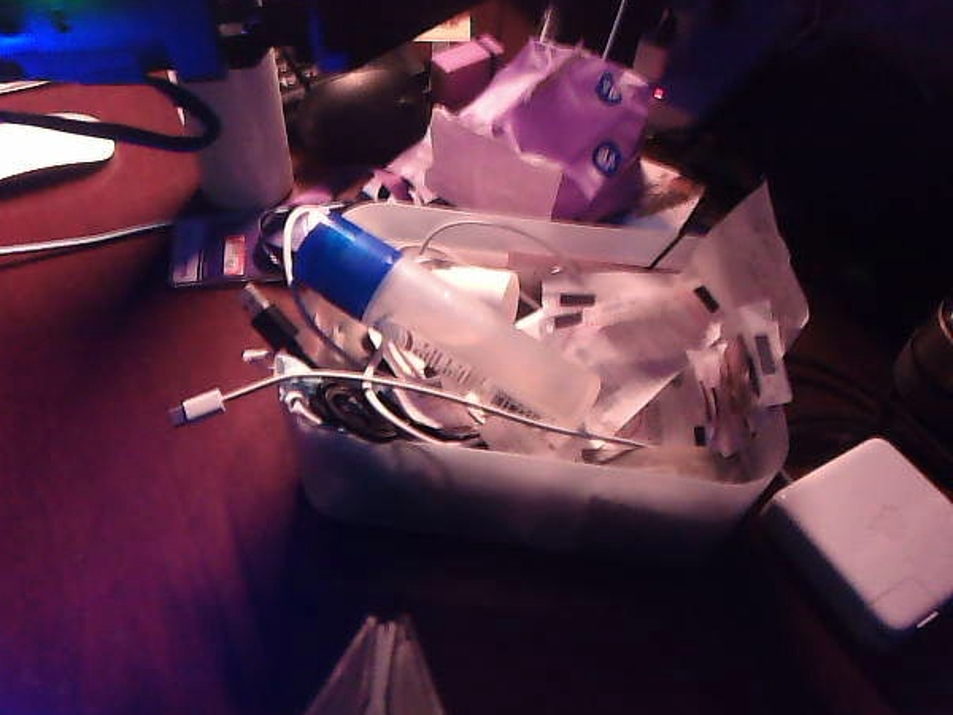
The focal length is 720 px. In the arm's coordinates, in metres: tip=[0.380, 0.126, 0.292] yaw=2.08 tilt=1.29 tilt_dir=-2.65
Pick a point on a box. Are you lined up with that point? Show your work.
Box: at (540, 488)
Where the gripper would land, going straight down: below the image
Gap right in the image ≈ 0.052 m
Gap up in the image ≈ 0.129 m
Image right, in the arm's axes = (cos(yaw), sin(yaw)) = (cos(2.08), sin(2.08)) = (-0.487, 0.873)
Image up, in the arm's axes = (-sin(yaw), cos(yaw)) = (-0.873, -0.487)
Move = gap right × image right + gap up × image up = 0.052 × (-0.487, 0.873) + 0.129 × (-0.873, -0.487) = (-0.138, -0.017) m
Target = tip + move = (0.380, 0.126) + (-0.138, -0.017) = (0.242, 0.109) m
Distance to move = √((-0.138)² + (-0.017)²) = 0.139 m
Lined up (within 0.02 m)? 0.139 ≥ 0.02, so no
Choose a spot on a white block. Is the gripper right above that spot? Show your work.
White block: at (871, 533)
Where the gripper would land, going straight down: below the image
Gap right in the image ≈ 0.215 m
Gap up in the image ≈ 0.134 m
Image right, in the arm's axes = (cos(yaw), sin(yaw)) = (cos(2.08), sin(2.08)) = (-0.487, 0.873)
Image up, in the arm's axes = (-sin(yaw), cos(yaw)) = (-0.873, -0.487)
Move = gap right × image right + gap up × image up = 0.215 × (-0.487, 0.873) + 0.134 × (-0.873, -0.487) = (-0.222, 0.122) m
Target = tip + move = (0.380, 0.126) + (-0.222, 0.122) = (0.158, 0.248) m
Distance to move = √((-0.222)² + 0.122²) = 0.253 m
Lined up (within 0.02 m)? 0.253 ≥ 0.02, so no
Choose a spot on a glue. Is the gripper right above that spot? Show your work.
Glue: at (437, 323)
Where the gripper would land, going straight down: below the image
Gap right in the image ≈ 0.005 m
Gap up in the image ≈ 0.189 m
Image right, in the arm's axes = (cos(yaw), sin(yaw)) = (cos(2.08), sin(2.08)) = (-0.487, 0.873)
Image up, in the arm's axes = (-sin(yaw), cos(yaw)) = (-0.873, -0.487)
Move = gap right × image right + gap up × image up = 0.005 × (-0.487, 0.873) + 0.189 × (-0.873, -0.487) = (-0.167, -0.088) m
Target = tip + move = (0.380, 0.126) + (-0.167, -0.088) = (0.213, 0.038) m
Distance to move = √((-0.167)² + (-0.088)²) = 0.189 m
Lined up (within 0.02 m)? 0.189 ≥ 0.02, so no
